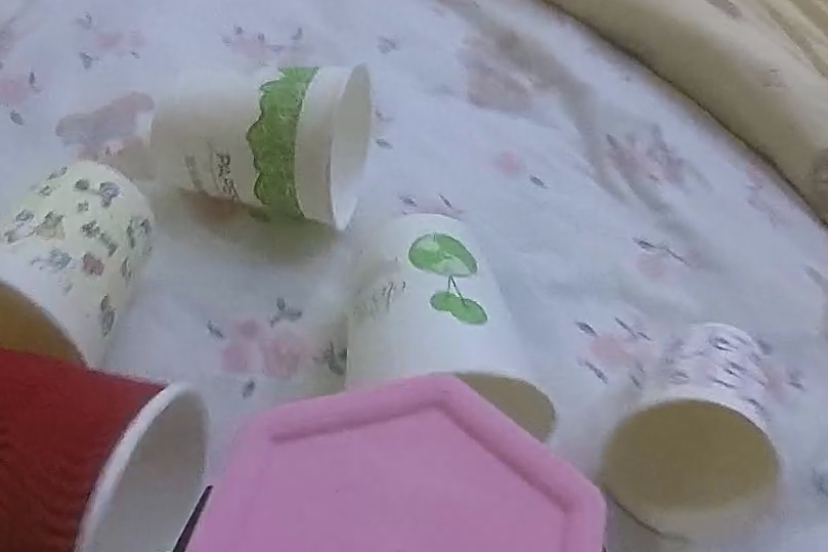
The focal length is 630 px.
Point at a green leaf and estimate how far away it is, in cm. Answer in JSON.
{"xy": [439, 255], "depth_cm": 21.5}
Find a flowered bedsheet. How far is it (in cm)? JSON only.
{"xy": [7, 34], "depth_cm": 29.6}
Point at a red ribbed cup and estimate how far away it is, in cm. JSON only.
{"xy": [18, 473], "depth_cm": 12.2}
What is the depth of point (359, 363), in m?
0.199
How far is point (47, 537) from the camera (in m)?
0.116
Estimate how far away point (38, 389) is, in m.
0.139
